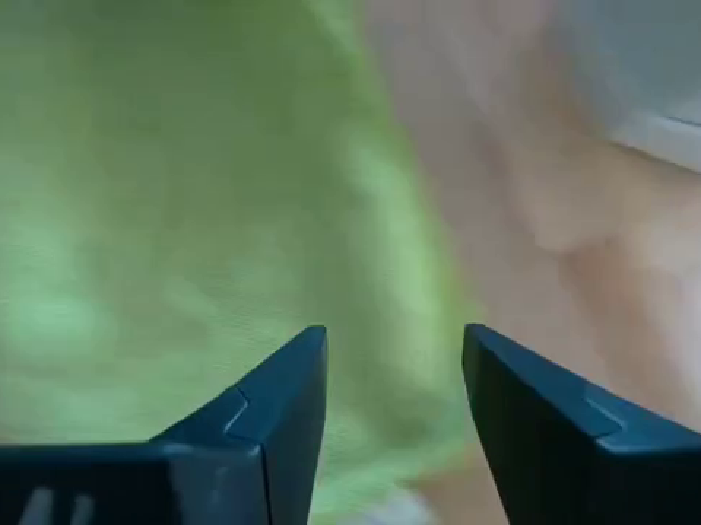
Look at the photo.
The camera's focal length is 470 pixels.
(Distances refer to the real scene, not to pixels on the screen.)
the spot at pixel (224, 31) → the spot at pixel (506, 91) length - 0.12 m
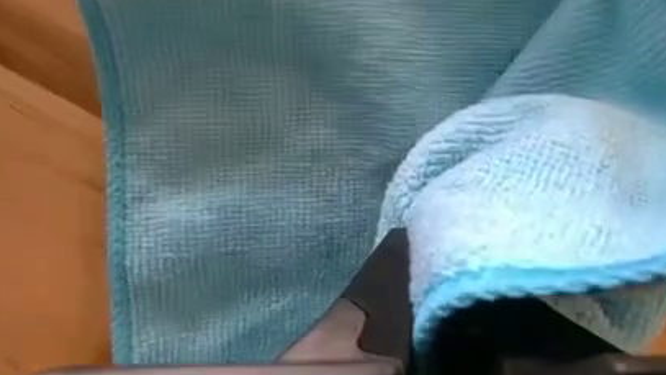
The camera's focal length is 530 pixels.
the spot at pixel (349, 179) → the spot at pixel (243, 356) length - 0.05 m
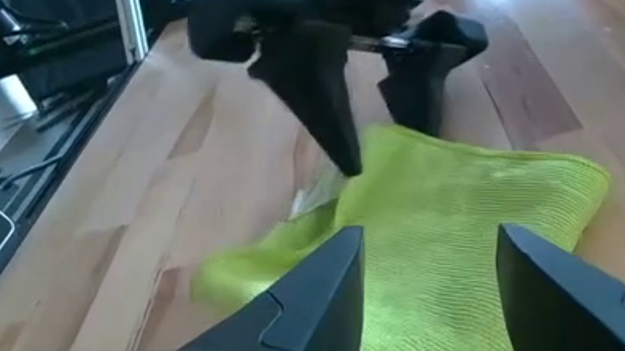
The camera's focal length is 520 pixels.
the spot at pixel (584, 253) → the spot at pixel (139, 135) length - 0.39 m
